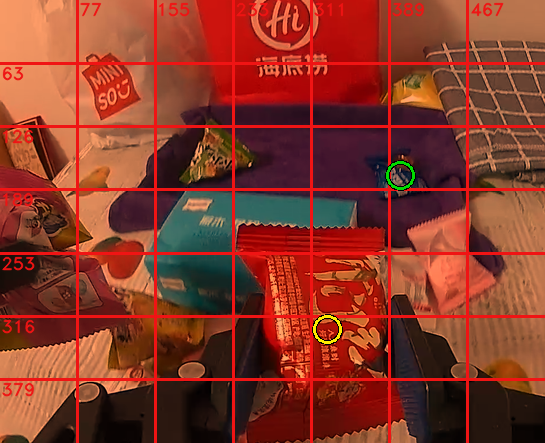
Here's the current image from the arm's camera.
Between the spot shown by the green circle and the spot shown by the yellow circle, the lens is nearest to the spot shown by the yellow circle.
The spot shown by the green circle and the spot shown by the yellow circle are 277 mm apart.
